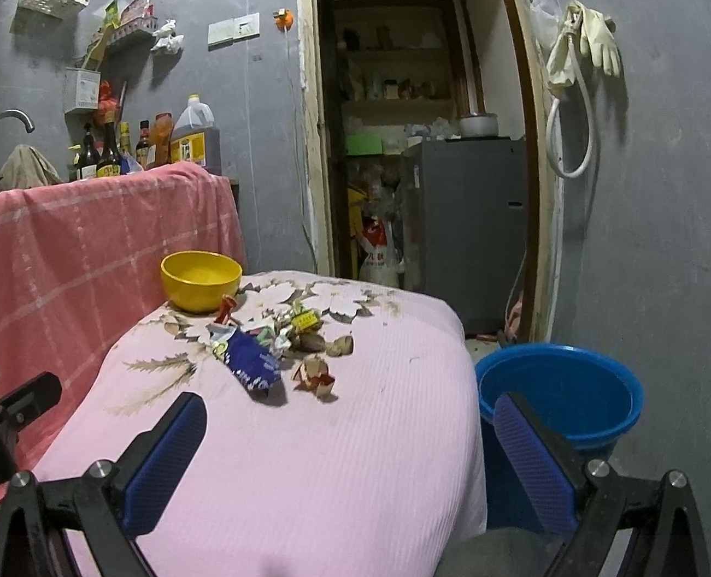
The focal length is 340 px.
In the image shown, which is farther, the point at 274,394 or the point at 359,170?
the point at 359,170

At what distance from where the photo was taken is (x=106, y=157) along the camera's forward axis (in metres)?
0.696

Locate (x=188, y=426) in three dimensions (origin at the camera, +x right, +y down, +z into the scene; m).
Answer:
(-0.052, 0.043, 0.090)

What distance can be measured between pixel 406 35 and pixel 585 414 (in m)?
2.379

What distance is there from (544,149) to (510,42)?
32.87 inches

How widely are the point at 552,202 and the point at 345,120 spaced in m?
1.586

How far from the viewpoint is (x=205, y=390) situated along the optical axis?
0.307 m

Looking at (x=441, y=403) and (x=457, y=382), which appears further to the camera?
(x=457, y=382)

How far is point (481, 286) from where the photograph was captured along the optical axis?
1.360 meters

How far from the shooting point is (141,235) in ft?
1.551

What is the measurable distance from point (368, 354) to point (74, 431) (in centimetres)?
34.8

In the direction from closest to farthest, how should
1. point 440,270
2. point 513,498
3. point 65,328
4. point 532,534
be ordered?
point 532,534
point 65,328
point 513,498
point 440,270

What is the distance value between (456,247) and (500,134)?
797mm

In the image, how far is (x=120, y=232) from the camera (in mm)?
419

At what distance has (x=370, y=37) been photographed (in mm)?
1832

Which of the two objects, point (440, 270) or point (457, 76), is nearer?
point (440, 270)

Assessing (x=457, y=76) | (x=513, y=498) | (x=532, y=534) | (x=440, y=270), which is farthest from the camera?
(x=457, y=76)

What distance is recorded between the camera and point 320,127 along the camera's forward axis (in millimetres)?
892

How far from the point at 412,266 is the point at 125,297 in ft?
4.359

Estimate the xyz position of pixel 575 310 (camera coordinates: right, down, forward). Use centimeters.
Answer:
(74.6, 6.8, 96.1)

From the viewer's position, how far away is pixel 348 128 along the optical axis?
205.2 cm

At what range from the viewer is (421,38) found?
5.924ft

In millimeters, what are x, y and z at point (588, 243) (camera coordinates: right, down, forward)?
(735, -148, 865)
